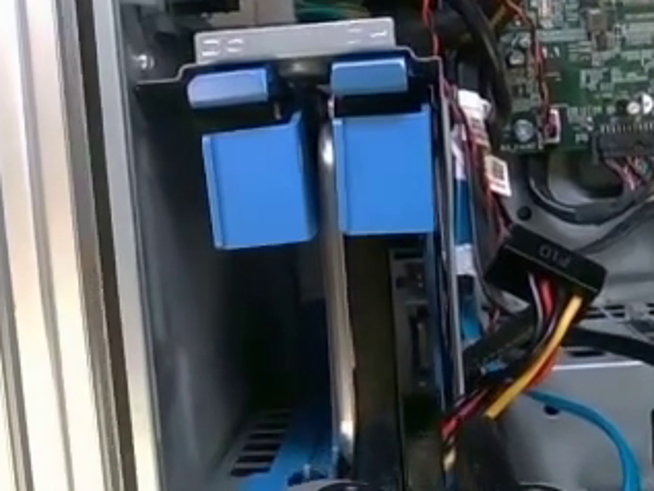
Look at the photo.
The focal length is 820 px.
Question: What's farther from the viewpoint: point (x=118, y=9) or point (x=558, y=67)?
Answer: Point (x=558, y=67).

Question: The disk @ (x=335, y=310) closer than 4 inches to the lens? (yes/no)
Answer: No.

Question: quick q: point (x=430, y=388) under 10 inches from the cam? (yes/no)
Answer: Yes.

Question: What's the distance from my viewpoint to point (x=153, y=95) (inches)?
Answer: About 7.3 inches.

